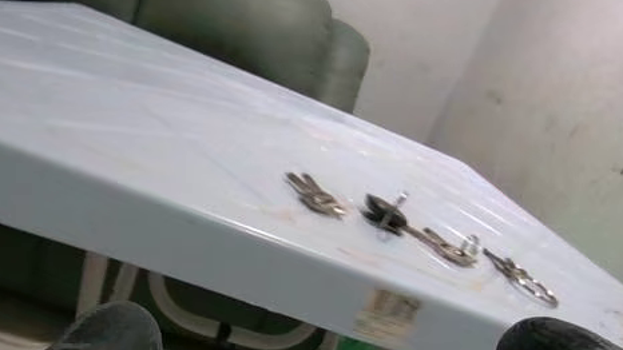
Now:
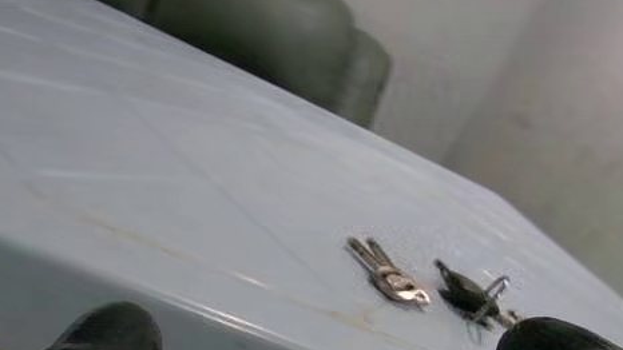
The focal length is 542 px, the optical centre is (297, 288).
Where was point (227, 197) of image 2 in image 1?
[191, 144]
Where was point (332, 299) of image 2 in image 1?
[263, 205]
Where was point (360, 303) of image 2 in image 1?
[287, 210]
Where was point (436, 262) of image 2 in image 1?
[367, 195]
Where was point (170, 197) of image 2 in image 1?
[145, 141]
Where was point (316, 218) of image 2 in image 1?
[264, 162]
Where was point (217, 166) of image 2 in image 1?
[185, 126]
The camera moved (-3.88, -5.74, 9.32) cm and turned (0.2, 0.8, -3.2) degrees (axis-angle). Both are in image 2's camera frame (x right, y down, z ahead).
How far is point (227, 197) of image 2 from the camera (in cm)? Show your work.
Same point in image 1: (191, 144)
Lens distortion: small
Corrected for the turn = (191, 144) rotated by (-0.2, -0.8, 3.2) degrees = (191, 140)
Parallax in y = 140 - 197 = -57 px
Pixels from centre = 140 - 288 = -148 px
Depth = (focal length * move down - pixels from centre * move ahead) / parallax = (542 * (-5.74) - (-148) * 9.32) / (-57) = (-3111.08 - (-1379.36)) / (-57) = -1731.72 / (-57) = 30.4 cm
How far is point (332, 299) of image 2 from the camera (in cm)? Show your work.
Same point in image 1: (263, 205)
Lens distortion: small
Corrected for the turn = (263, 205) rotated by (-0.2, -0.8, 3.2) degrees = (260, 205)
Parallax in y = 205 - 299 = -94 px
Pixels from centre = 205 - 288 = -83 px
Depth = (focal length * move down - pixels from centre * move ahead) / parallax = (542 * (-5.74) - (-83) * 9.32) / (-94) = (-3111.08 - (-773.56)) / (-94) = -2337.52 / (-94) = 24.9 cm
